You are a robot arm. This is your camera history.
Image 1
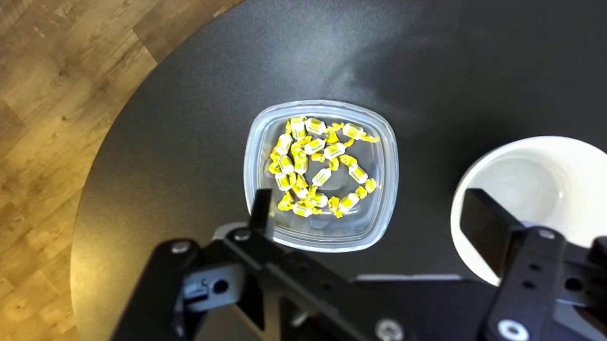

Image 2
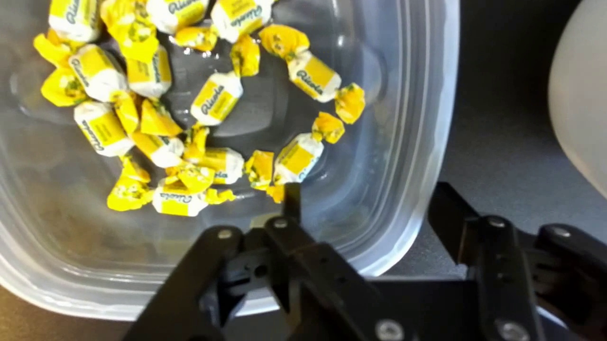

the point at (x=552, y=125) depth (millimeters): 181
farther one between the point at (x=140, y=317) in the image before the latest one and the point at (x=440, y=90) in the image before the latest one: point at (x=440, y=90) in the image before the latest one
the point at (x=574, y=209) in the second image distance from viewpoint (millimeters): 211
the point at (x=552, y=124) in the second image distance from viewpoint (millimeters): 182
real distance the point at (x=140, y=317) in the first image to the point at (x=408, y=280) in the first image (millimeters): 69
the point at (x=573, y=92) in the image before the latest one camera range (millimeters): 375
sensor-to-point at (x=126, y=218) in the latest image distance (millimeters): 182
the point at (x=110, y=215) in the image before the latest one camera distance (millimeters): 514
